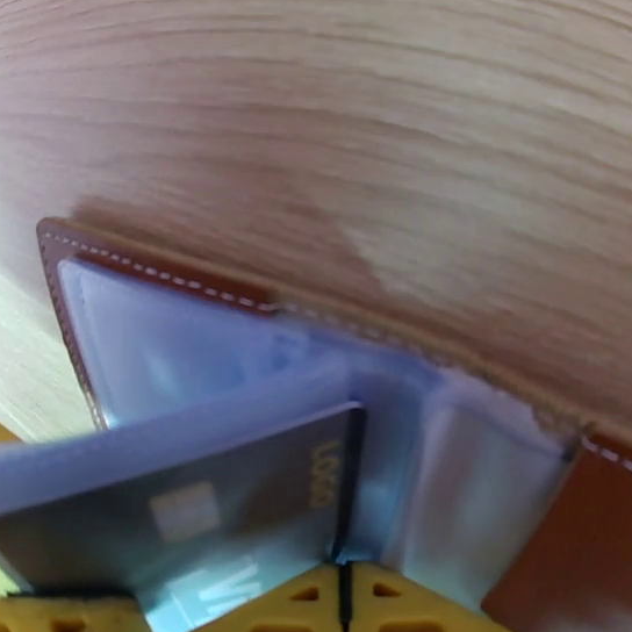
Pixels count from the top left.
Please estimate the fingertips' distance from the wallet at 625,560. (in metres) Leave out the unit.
0.055
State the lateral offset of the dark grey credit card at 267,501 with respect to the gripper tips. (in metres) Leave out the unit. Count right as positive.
-0.013
